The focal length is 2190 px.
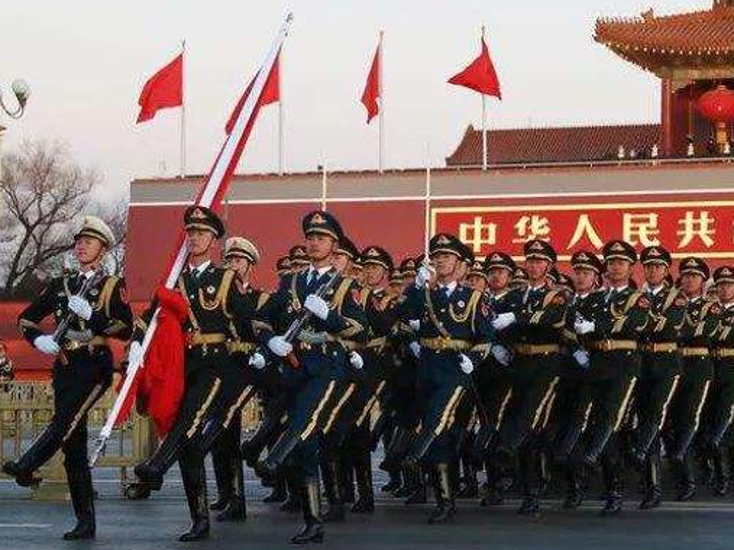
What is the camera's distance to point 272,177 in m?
40.2

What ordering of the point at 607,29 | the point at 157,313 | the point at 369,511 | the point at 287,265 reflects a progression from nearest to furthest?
1. the point at 157,313
2. the point at 369,511
3. the point at 287,265
4. the point at 607,29

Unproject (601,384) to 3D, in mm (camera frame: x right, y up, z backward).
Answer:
(1389, -647, -12968)

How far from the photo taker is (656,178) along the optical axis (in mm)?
37891

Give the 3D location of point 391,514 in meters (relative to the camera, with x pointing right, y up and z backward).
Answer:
(0.14, -1.38, -12.64)

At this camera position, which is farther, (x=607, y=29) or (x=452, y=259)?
(x=607, y=29)

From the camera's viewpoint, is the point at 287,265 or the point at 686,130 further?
the point at 686,130

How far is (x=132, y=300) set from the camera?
1598 inches

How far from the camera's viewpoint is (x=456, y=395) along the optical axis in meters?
11.8

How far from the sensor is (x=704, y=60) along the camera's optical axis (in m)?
40.7

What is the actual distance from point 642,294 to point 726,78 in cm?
2877

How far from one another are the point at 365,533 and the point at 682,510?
2542 millimetres

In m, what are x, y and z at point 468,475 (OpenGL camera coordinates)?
(0.66, -1.31, -14.26)

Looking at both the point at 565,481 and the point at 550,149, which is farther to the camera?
the point at 550,149

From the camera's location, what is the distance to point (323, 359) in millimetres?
11076

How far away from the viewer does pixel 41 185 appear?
222 ft

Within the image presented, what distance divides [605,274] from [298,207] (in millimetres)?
26783

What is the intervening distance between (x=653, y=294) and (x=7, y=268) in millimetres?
55932

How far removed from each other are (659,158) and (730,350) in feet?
78.0

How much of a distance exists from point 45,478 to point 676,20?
29419 mm

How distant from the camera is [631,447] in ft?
43.1

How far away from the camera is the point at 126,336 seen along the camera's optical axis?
1084 centimetres

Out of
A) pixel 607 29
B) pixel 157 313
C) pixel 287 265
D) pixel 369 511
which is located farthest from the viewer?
pixel 607 29
